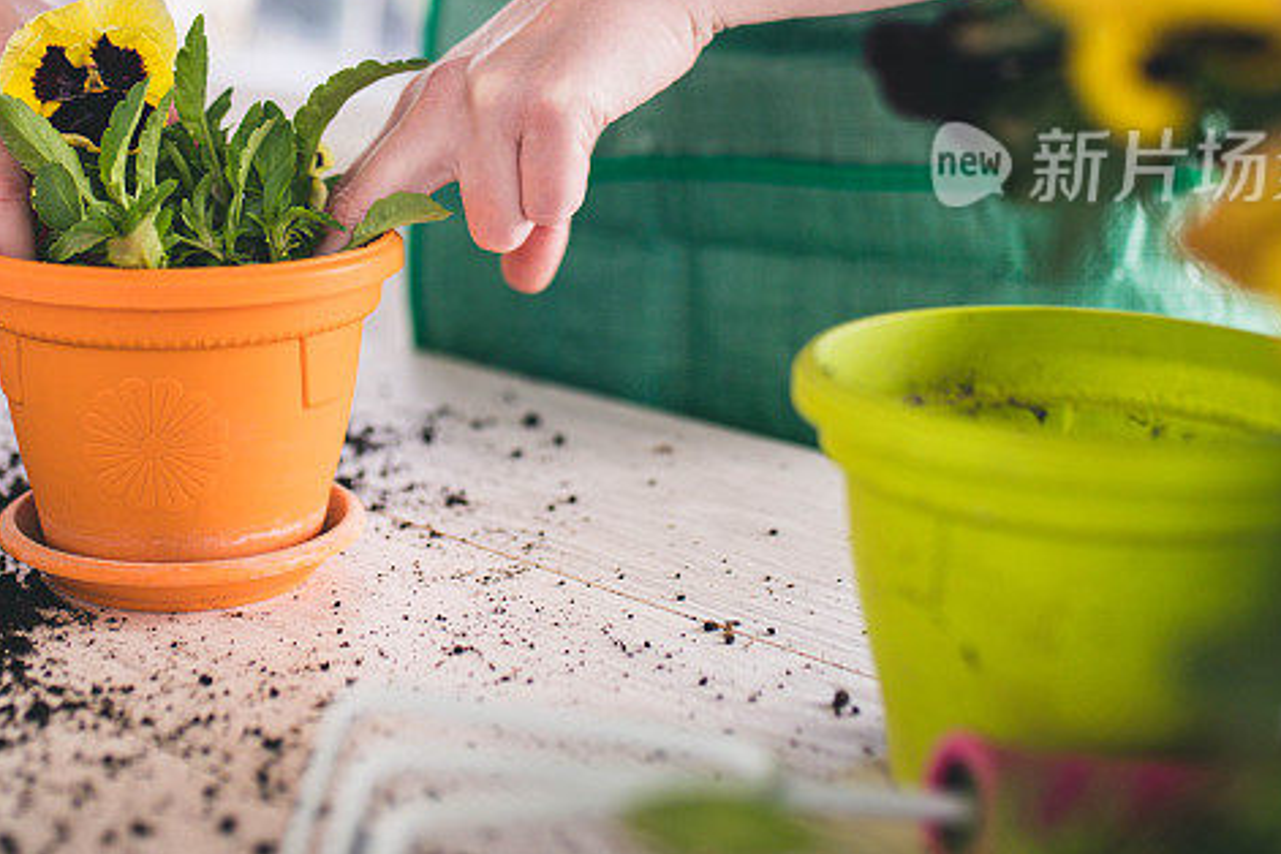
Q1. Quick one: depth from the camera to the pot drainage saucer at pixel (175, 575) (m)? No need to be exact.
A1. 0.64m

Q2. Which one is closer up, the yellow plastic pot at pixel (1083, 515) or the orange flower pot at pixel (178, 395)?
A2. The yellow plastic pot

